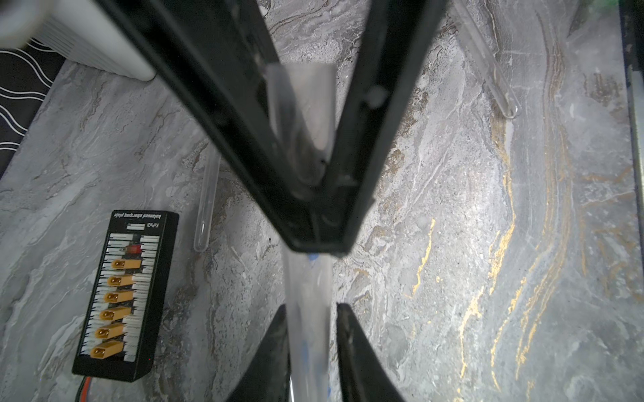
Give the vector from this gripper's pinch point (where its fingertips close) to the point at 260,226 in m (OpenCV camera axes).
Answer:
(-0.059, -0.015, 0.134)

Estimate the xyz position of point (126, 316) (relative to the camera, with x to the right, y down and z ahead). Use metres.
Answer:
(-0.180, 0.111, 0.212)

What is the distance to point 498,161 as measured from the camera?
8.29 inches

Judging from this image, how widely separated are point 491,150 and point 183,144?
0.330 metres

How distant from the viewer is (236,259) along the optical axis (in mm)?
225

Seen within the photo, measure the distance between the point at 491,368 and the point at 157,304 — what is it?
0.970 ft

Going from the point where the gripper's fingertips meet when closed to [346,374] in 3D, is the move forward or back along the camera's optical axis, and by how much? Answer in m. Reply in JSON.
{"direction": "back", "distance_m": 0.018}

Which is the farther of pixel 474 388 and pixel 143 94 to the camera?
pixel 143 94

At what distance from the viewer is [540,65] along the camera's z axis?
22.5 centimetres

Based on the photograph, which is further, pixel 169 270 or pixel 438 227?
pixel 169 270

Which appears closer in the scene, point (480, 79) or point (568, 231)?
point (568, 231)

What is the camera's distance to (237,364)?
20.1 centimetres

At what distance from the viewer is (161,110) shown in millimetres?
289

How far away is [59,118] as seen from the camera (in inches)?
12.53

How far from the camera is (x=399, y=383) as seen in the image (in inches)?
7.10

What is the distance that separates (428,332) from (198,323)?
208 mm

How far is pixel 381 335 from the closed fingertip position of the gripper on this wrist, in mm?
127

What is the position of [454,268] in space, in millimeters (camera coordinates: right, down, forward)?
(118, 64, 194)

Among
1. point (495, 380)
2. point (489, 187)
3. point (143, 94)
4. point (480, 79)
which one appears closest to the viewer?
point (495, 380)

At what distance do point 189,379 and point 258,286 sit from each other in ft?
0.318

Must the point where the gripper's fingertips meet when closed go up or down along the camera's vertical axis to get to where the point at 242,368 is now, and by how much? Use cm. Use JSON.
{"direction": "down", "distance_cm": 9.8}

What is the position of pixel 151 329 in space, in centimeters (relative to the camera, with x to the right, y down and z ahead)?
(-15.8, 12.5, 21.4)

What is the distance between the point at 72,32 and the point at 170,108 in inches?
4.09

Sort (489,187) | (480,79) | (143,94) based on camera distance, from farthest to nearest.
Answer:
(143,94) > (480,79) > (489,187)

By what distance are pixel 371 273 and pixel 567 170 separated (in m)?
0.194

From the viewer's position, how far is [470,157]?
0.215 meters

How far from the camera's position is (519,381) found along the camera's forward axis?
170 millimetres
